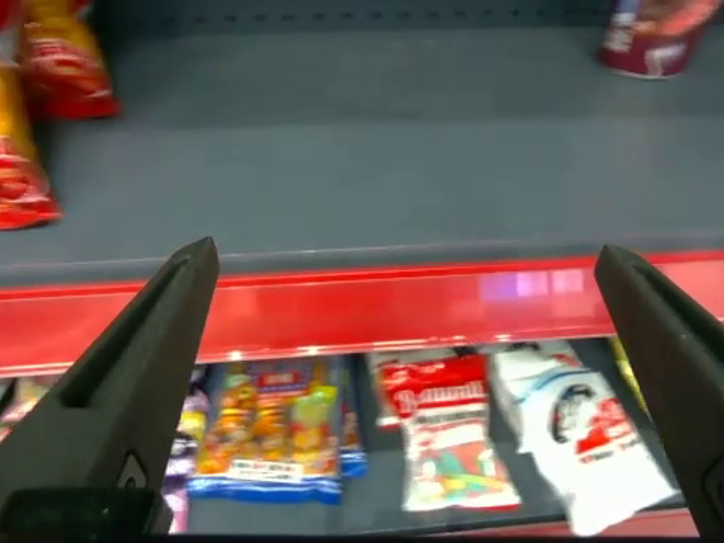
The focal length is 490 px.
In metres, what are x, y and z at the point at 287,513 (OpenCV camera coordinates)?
(-0.076, 0.248, 0.507)

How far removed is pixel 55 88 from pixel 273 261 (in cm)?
20.2

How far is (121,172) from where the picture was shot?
271 millimetres

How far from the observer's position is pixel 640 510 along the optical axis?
497mm

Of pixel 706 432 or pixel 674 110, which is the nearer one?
pixel 706 432

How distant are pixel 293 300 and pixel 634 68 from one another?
308 millimetres

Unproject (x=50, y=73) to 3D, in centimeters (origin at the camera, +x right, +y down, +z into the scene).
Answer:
(-18.5, -11.8, 30.2)

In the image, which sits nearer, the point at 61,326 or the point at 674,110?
the point at 61,326

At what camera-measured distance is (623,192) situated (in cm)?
25.2

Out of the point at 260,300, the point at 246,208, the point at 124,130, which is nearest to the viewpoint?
the point at 260,300

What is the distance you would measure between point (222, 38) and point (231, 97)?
0.109m

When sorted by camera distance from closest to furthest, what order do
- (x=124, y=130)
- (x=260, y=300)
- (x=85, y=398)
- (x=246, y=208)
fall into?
1. (x=85, y=398)
2. (x=260, y=300)
3. (x=246, y=208)
4. (x=124, y=130)

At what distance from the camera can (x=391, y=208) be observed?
244 millimetres

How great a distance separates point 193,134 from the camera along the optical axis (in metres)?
0.300

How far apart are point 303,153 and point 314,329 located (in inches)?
4.36

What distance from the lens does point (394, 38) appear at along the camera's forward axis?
0.408 metres

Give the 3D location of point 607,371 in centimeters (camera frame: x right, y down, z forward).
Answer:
(31.0, 12.8, 62.2)

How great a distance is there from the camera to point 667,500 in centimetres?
50.5

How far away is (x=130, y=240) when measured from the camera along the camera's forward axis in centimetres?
22.9

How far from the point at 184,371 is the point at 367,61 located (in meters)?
0.326

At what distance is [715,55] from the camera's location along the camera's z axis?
394 millimetres

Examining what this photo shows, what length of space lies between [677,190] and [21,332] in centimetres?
32.0

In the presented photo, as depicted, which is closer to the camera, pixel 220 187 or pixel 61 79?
pixel 220 187
